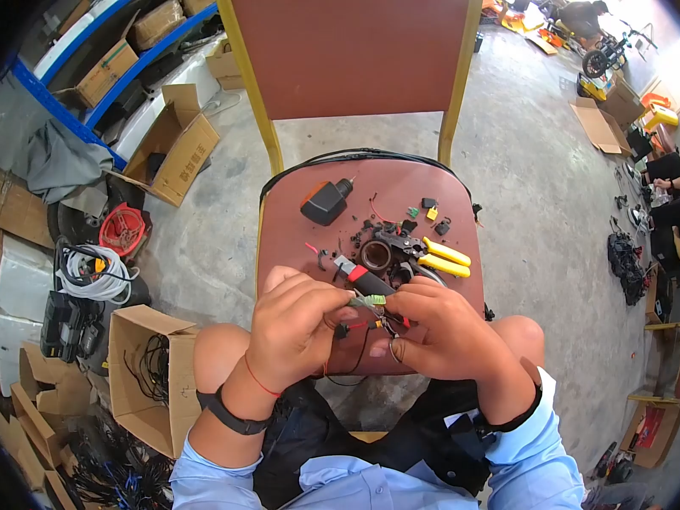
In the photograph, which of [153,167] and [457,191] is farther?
[153,167]

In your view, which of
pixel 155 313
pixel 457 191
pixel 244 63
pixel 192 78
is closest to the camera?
pixel 244 63

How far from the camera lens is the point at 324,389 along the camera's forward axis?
2.539 ft

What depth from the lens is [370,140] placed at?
3.233ft

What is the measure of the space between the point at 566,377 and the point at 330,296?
1.16 m

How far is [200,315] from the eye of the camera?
86.4cm

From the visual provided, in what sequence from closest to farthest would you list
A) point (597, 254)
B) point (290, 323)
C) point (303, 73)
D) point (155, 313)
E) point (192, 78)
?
point (290, 323) → point (303, 73) → point (155, 313) → point (597, 254) → point (192, 78)

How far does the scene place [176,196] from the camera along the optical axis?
3.104ft

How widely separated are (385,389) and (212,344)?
63.0 centimetres

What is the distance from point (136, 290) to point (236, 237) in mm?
463

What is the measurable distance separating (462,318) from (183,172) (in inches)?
44.75

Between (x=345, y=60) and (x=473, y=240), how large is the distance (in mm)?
384

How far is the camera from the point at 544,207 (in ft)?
2.81

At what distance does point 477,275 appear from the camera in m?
0.40

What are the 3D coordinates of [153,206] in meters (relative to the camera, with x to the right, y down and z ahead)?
(-0.919, -0.242, 1.026)

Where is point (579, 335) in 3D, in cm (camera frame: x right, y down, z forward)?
(100.7, 33.8, 71.0)

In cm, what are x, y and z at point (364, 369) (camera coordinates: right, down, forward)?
(3.7, 17.5, 37.3)

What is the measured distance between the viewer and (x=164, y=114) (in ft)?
2.84

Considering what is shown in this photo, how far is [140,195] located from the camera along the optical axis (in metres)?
0.98

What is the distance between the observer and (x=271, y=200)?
0.46 meters

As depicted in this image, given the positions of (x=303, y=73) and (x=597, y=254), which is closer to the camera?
(x=303, y=73)

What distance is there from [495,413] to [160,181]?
3.889 ft
